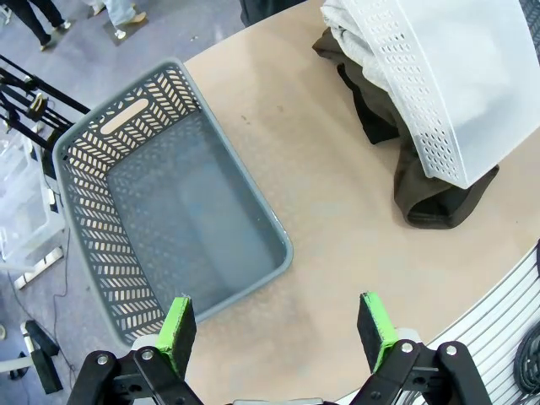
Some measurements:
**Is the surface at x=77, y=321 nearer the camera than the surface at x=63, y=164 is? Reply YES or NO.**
NO.

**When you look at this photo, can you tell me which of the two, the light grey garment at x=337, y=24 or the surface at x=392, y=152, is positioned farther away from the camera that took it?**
The surface at x=392, y=152.

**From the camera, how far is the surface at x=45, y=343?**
Approx. 1300 millimetres.

